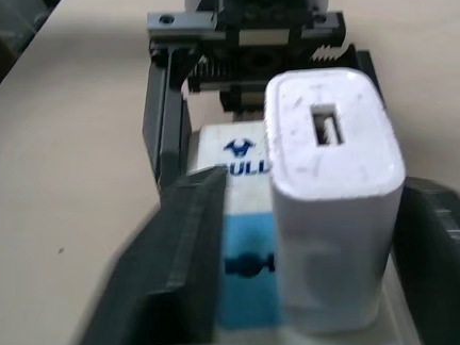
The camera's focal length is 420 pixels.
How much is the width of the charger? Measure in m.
0.022
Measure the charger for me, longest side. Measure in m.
0.057
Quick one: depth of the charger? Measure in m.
0.069
